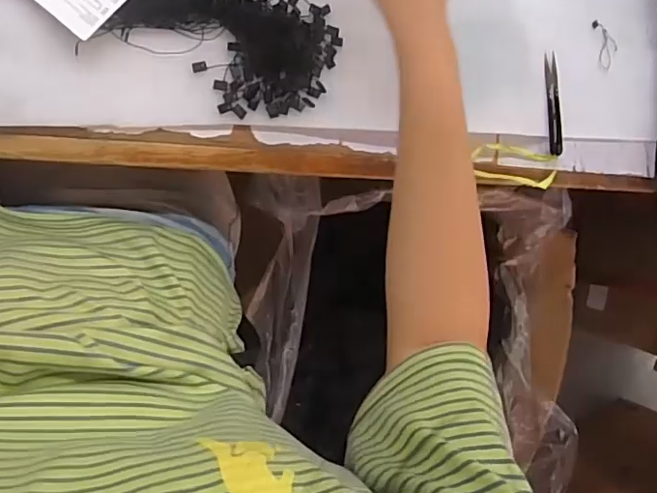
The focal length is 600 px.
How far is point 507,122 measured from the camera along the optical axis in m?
0.56

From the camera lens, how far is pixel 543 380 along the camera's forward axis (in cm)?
101.5

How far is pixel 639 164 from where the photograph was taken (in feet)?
2.35

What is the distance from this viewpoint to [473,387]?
0.34 metres

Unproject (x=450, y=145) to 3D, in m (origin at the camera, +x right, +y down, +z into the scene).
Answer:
(0.081, -0.062, 0.380)

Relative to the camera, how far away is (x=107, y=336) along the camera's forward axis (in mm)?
327

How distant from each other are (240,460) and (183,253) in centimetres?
21.2

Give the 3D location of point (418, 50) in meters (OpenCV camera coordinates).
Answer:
(0.063, -0.122, 0.369)

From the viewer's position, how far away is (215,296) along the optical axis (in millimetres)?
463

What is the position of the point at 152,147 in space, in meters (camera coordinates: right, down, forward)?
(-0.124, -0.070, 0.404)

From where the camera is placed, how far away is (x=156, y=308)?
38.4 cm

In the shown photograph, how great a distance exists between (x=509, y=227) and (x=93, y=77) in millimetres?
846

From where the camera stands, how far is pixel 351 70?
18.17 inches

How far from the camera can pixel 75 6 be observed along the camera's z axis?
1.110 ft

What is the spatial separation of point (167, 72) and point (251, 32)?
0.07 metres
